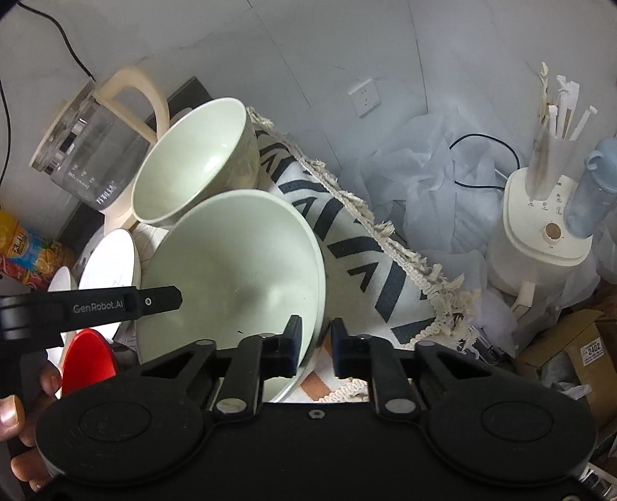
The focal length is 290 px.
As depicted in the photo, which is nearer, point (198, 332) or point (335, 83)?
point (198, 332)

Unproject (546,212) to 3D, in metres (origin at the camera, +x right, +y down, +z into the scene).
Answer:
(0.405, -0.075, 0.385)

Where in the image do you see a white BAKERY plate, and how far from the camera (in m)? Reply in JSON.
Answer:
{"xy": [108, 266], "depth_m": 0.335}

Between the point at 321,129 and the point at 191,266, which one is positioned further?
the point at 321,129

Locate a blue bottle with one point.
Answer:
(590, 192)

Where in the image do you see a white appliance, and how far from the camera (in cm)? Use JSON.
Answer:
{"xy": [539, 239], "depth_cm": 37.8}

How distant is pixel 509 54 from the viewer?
0.39 m

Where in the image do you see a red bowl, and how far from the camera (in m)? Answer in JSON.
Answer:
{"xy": [89, 358], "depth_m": 0.222}

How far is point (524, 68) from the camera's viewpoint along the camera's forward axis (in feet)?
1.27

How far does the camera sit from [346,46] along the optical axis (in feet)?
1.75

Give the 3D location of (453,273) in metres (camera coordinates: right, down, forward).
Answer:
(0.293, 0.040, 0.567)

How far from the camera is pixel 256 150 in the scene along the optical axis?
243 millimetres

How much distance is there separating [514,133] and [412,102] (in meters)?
0.34

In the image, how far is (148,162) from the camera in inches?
10.76

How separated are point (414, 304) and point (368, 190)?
628 mm

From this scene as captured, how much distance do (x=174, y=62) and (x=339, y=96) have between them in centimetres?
39.9

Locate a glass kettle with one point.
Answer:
(89, 154)

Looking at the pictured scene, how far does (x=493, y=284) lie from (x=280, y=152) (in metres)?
0.54

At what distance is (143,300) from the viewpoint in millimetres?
135

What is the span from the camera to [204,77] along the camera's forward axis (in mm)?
431

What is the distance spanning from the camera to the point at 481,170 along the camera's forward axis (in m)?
0.69

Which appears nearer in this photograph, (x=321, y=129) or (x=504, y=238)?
(x=504, y=238)
